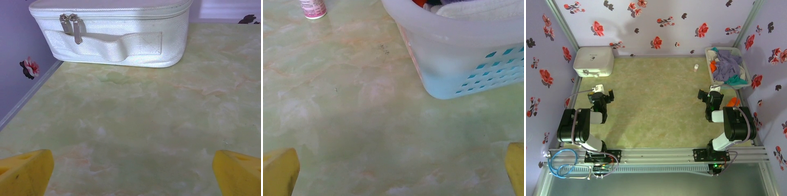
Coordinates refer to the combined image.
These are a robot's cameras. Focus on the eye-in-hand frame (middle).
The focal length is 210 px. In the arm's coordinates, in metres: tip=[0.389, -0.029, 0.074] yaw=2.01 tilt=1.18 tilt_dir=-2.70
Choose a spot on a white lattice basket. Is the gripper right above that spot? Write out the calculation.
White lattice basket: at (439, 25)
Going straight down, the gripper lands at: (404, 192)
Gap right in the picture ≈ 0.018 m
Gap up in the picture ≈ 0.039 m
Picture right, in the arm's axes = (cos(yaw), sin(yaw)) = (cos(2.01), sin(2.01)) = (-0.425, 0.905)
Picture up, in the arm's axes = (-sin(yaw), cos(yaw)) = (-0.905, -0.425)
Move = gap right * picture right + gap up * picture up = 0.018 * (-0.425, 0.905) + 0.039 * (-0.905, -0.425) = (-0.043, 0.000) m
Target = tip + move = (0.389, -0.029) + (-0.043, 0.000) = (0.346, -0.029) m
Length of the move = sqrt((-0.043)^2 + 0.000^2) = 0.043 m
Lined up (within 0.02 m)? 0.043 >= 0.02, so no
